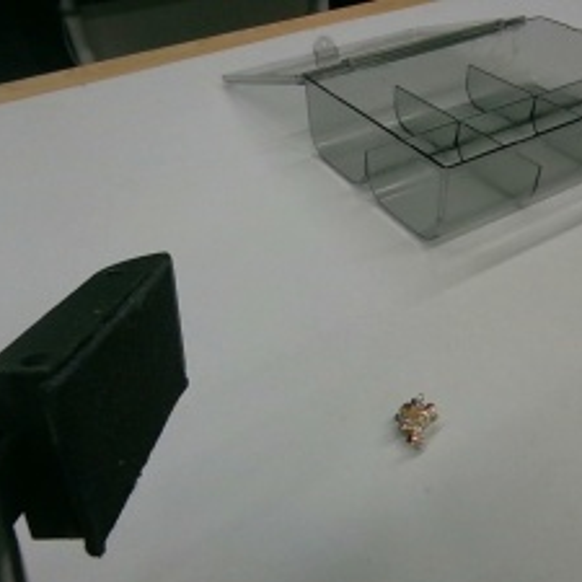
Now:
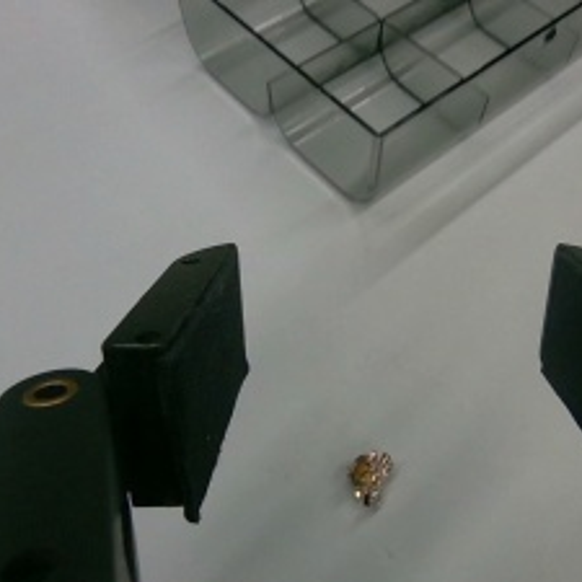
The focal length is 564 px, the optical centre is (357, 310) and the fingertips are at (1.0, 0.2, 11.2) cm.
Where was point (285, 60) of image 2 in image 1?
[379, 126]
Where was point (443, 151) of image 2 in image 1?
[502, 215]
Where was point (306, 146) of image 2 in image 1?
[391, 202]
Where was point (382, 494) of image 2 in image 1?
[425, 441]
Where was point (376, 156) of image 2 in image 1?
[443, 186]
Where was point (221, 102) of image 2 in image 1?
[328, 176]
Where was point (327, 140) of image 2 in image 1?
[410, 198]
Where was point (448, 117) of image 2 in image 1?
[505, 188]
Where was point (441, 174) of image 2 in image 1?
[500, 231]
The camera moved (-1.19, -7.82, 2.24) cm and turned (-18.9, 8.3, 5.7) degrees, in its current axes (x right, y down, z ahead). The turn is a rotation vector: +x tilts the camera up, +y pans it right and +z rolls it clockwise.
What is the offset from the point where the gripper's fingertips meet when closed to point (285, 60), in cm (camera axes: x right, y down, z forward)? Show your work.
Same point in image 1: (379, 126)
Lens distortion: small
Corrected for the turn = (379, 126) rotated by (18.9, -8.3, -5.7) degrees = (260, -114)
Shift in y = -114 − 60 = -174 px
Pixels from centre = -114 − 310 = -424 px
Depth = (focal length × move down − pixels from centre × move ahead) ÷ shift = (564 × (-7.82) − (-424) × 2.24) ÷ (-174) = (-4410.48 − (-949.76)) ÷ (-174) = -3460.72 ÷ (-174) = 19.9 cm
Right of the camera = (x − centre x) × depth ÷ focal length = (285 − 357) × 19.9 ÷ 564 = -2.5 cm
Down from the camera = (y − centre y) × depth ÷ focal length = (60 − 310) × 19.9 ÷ 564 = -8.8 cm
Offset = (right, down, depth) − fingertips = (-2.5, -8.8, 19.9) − (1.0, 0.2, 11.2) = (-3.5, -9.0, 8.7) cm
Between the fingers? no
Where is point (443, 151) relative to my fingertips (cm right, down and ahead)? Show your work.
Same point in image 1: (502, 215)
Lens distortion: small
Corrected for the turn = (502, 215) rotated by (18.9, -8.3, -5.7) degrees = (408, -2)
Shift in y = -2 − 151 = -153 px
Pixels from centre = -2 − 310 = -312 px
Depth = (focal length × move down − pixels from centre × move ahead) ÷ shift = (564 × (-7.82) − (-312) × 2.24) ÷ (-153) = (-4410.48 − (-698.88)) ÷ (-153) = -3711.6 ÷ (-153) = 24.3 cm
Right of the camera = (x − centre x) × depth ÷ focal length = (443 − 357) × 24.3 ÷ 564 = 3.7 cm
Down from the camera = (y − centre y) × depth ÷ focal length = (151 − 310) × 24.3 ÷ 564 = -6.9 cm
Offset = (right, down, depth) − fingertips = (3.7, -6.9, 24.3) − (1.0, 0.2, 11.2) = (2.7, -7.1, 13.1) cm
Between the fingers? no
